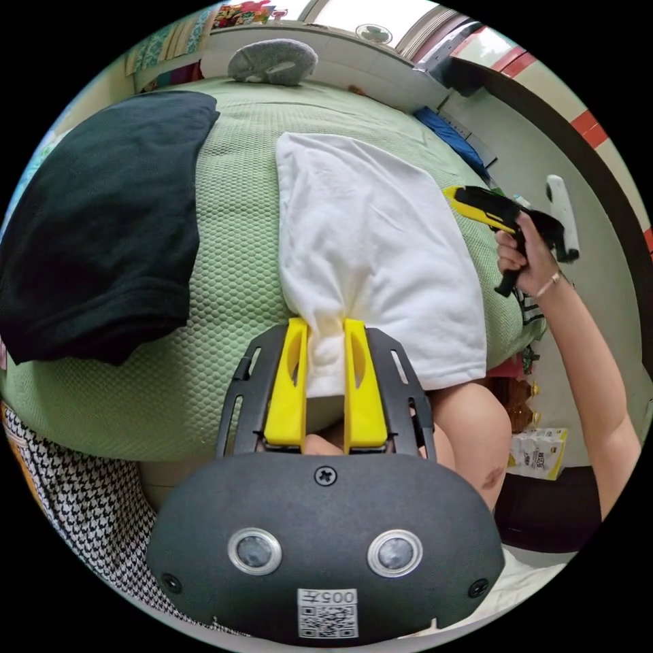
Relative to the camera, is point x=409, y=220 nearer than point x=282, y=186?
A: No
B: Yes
A

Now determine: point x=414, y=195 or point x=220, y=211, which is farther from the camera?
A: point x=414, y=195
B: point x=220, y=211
A

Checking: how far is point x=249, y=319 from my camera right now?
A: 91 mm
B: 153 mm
B

